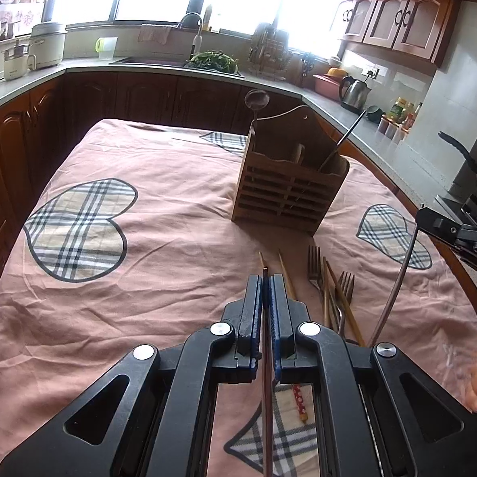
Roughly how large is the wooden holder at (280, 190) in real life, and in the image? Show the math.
Real size ≈ 18.6 cm
Edges: (281, 225), (308, 108)
Size in the image = √((308 − 281)² + (225 − 108)²) = 120 px
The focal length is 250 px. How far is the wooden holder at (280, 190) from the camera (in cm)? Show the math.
Distance from the camera = focal length × real size / size in the image = 250 × 18.6 / 120 = 38.8 cm
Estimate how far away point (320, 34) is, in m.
1.59
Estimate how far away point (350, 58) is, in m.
1.71
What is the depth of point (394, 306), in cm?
32.0
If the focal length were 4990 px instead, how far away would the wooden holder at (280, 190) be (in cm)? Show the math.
Distance from the camera = focal length × real size / size in the image = 4990 × 18.6 / 120 = 773.5 cm
